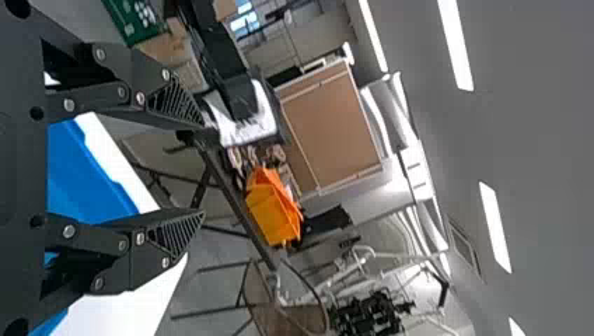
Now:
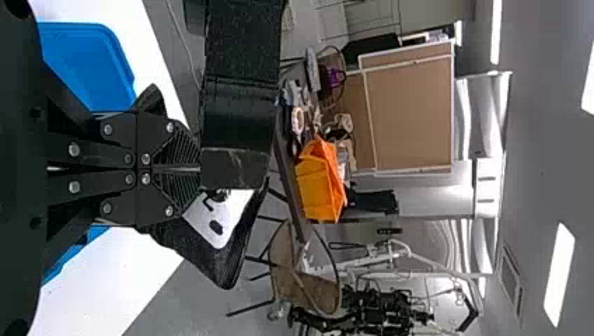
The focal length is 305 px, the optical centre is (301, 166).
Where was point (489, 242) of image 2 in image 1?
[436, 222]
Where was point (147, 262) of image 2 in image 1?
[137, 310]
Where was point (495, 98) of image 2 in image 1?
[395, 97]
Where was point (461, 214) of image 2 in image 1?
[404, 204]
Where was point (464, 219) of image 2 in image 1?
[408, 207]
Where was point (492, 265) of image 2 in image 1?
[446, 241]
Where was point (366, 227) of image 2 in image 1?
[328, 246]
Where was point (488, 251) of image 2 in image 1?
[438, 229]
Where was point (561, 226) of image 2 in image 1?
[481, 184]
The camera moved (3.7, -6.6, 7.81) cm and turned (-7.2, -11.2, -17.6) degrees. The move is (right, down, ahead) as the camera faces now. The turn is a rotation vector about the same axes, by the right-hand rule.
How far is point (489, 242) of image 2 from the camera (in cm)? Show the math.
Same point in image 1: (436, 222)
Lens distortion: small
With the camera's turn undone = (436, 222) rotated by (7.2, 11.2, 17.6) degrees = (489, 238)
Parallax in y = 238 − 242 = -4 px, too small to triangulate
Depth by eye ≈ 431.2 cm
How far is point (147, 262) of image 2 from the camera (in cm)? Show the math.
Same point in image 1: (137, 310)
Lens distortion: small
With the camera's turn undone = (137, 310) rotated by (7.2, 11.2, 17.6) degrees = (186, 216)
Parallax in y = 216 − 262 = -46 px
Pixels from centre = 216 − 166 = 50 px
Depth = (focal length × move down − pixels from centre × move ahead) / parallax = (305 × (-6.6) − 50 × 7.81) / (-46) = (-2013 − 390.5) / (-46) = -2403.5 / (-46) = 52.2 cm
